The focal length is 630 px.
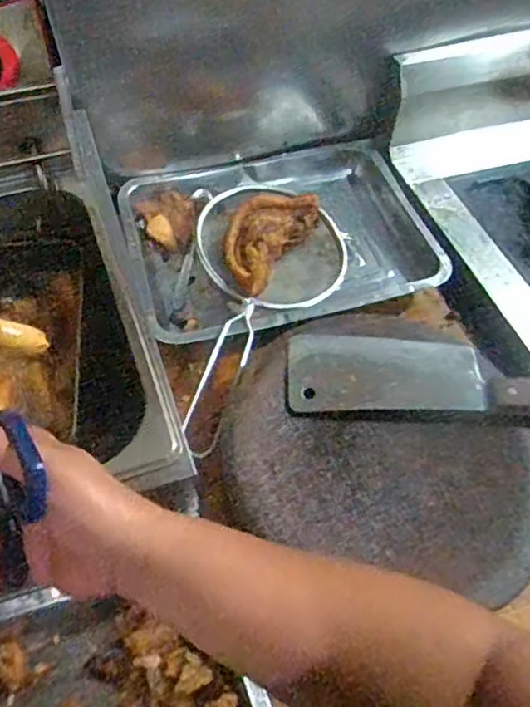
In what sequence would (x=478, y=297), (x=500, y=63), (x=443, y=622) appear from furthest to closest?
(x=500, y=63) > (x=478, y=297) > (x=443, y=622)

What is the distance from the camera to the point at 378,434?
1.907 ft

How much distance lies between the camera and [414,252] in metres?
0.749

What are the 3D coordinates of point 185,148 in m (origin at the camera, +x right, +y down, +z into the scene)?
(-0.101, -0.264, 0.787)

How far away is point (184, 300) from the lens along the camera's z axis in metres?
0.723

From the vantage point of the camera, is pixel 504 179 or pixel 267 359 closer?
pixel 267 359

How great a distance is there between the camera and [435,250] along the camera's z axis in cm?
73.5

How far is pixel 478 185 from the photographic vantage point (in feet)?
2.565

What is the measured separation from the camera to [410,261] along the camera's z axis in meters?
0.752

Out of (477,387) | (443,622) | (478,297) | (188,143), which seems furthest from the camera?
(188,143)

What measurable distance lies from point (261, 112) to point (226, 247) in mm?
238

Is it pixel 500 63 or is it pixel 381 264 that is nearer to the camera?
pixel 381 264

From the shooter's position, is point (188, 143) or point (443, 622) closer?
point (443, 622)

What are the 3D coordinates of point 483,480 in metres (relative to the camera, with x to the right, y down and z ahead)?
(0.190, 0.108, 0.589)

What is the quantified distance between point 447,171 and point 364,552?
121.6 centimetres

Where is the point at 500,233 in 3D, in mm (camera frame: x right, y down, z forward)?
(284, -147, 780)

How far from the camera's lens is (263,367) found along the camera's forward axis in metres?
0.609

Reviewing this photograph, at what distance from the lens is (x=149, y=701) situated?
1.652ft

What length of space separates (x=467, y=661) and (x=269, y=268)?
442 mm

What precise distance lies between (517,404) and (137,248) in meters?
0.424

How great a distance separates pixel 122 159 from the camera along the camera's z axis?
2.529ft

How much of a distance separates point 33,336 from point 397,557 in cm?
33.2

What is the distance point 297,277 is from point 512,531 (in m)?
0.321
